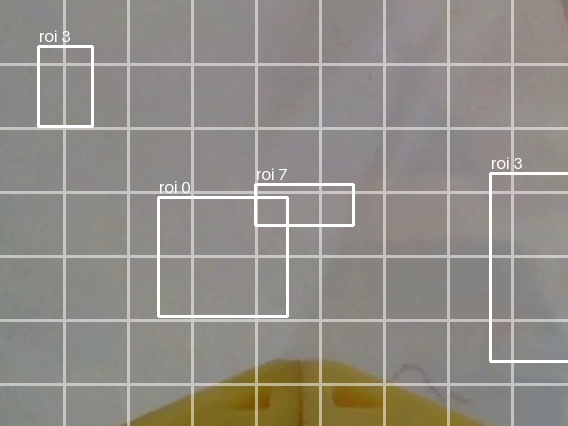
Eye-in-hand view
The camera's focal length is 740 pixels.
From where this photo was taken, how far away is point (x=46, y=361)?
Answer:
13.4cm.
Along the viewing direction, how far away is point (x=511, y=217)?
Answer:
36.5cm from the camera.
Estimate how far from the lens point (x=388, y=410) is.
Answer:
7.9cm, roughly.
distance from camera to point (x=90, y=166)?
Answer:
It's about 14.1cm away.
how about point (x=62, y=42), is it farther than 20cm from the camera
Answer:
no
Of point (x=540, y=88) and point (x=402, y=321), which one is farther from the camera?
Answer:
It would be point (x=540, y=88).
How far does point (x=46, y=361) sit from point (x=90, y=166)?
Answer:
Best guess: 3.6cm.
